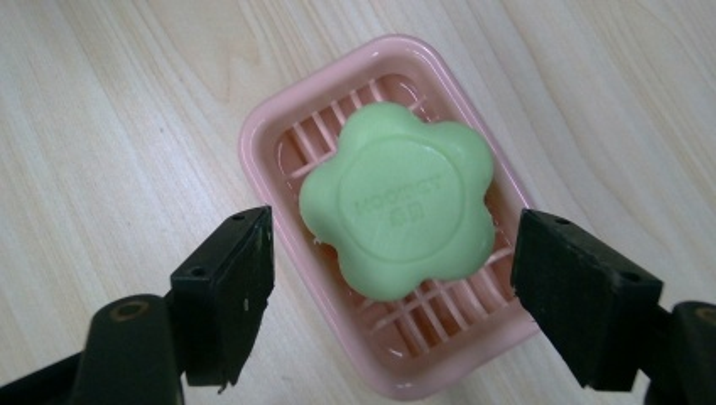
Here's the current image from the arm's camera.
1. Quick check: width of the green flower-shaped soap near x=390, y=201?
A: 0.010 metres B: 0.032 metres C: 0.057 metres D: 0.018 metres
C
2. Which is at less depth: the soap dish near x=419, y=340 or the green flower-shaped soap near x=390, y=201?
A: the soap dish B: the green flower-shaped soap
B
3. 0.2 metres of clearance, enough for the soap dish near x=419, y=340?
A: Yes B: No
A
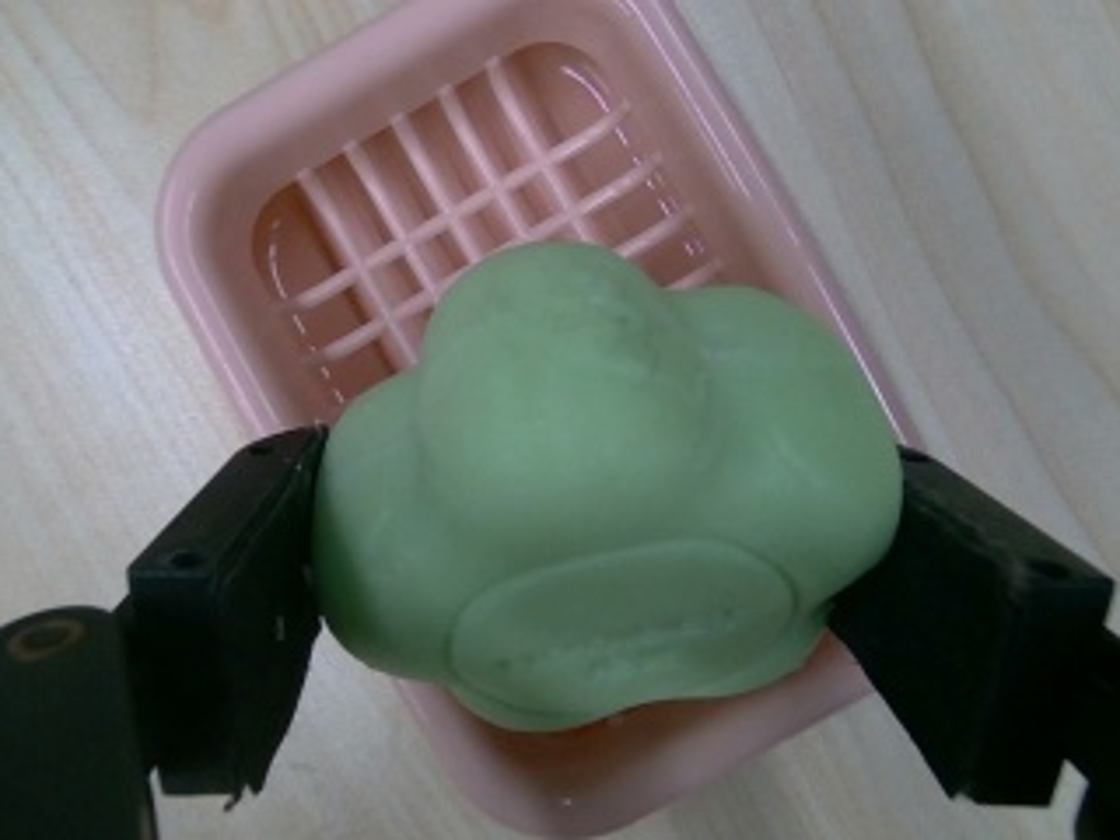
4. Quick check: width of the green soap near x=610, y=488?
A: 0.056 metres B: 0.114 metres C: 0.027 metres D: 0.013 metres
A
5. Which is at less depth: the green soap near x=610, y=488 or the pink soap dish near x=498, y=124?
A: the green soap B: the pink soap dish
A
